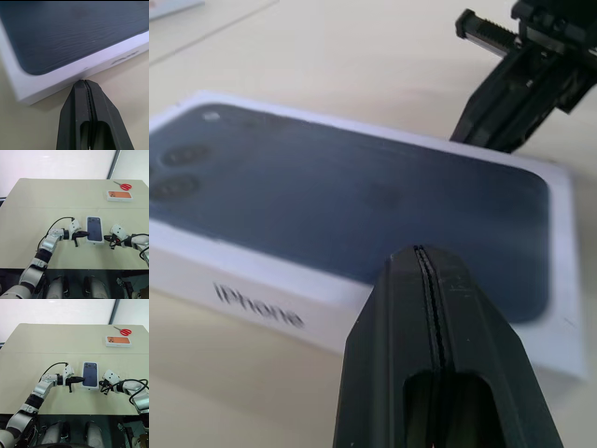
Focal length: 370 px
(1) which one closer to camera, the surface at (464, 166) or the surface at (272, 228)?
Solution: the surface at (272, 228)
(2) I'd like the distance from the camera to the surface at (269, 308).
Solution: 11.0 cm
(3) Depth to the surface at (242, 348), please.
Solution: 11.3 cm
